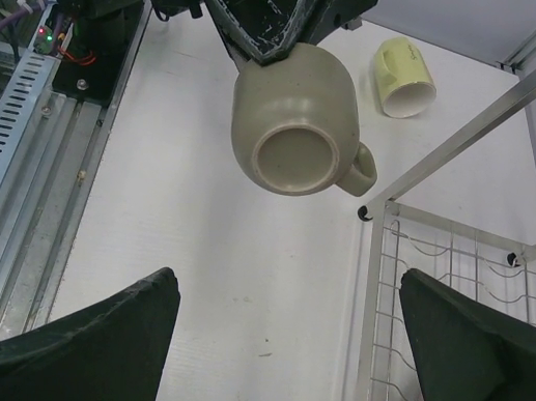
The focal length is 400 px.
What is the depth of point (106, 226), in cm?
46.3
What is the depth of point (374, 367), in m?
0.498
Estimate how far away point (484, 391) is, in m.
0.086
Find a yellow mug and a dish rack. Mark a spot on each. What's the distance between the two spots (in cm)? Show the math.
Yellow mug: pixel (406, 87), depth ≈ 63.2 cm
Dish rack: pixel (514, 277), depth ≈ 61.9 cm
Gap in the image plane ≈ 33.9 cm
Depth gap = 63.2 - 61.9 = 1.3 cm
Straight-line distance = √(gap in the image plane² + depth gap²) = √(33.9² + 1.3²) = 33.9 cm
